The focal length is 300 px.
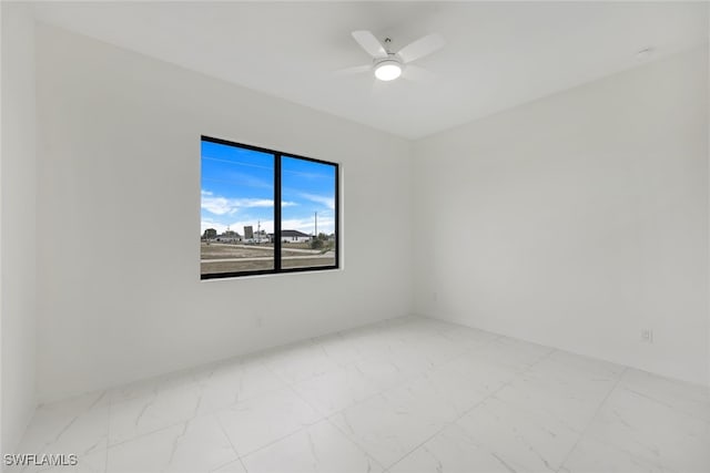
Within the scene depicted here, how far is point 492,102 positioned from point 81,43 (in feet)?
12.2

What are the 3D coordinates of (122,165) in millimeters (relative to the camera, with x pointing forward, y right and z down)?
(2365, -1829, -559)

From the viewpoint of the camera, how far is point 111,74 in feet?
7.66

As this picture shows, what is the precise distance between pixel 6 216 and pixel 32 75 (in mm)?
1126

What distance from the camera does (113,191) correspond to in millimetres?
2328

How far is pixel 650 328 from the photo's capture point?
260 cm

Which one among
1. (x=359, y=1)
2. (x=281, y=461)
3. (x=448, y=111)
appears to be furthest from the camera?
(x=448, y=111)

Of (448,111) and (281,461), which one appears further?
(448,111)

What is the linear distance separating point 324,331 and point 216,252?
1.52 m

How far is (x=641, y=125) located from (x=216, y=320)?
4192 millimetres

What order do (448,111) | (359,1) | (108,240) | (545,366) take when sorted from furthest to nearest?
(448,111) → (545,366) → (108,240) → (359,1)

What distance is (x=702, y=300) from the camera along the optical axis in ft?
7.79

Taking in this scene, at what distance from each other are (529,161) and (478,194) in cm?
67

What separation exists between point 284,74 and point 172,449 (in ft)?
9.51

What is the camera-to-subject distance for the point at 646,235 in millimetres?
2611

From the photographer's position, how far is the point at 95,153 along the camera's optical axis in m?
2.27

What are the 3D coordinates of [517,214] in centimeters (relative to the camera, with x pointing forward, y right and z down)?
(345, 186, -25)

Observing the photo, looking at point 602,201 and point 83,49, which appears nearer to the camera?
point 83,49

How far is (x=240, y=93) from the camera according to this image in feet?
9.68

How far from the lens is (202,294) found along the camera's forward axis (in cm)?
274

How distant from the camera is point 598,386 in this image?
7.71 feet

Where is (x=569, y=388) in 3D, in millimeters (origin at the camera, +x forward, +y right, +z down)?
(2318, 1655, 1172)

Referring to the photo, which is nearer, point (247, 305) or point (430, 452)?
point (430, 452)
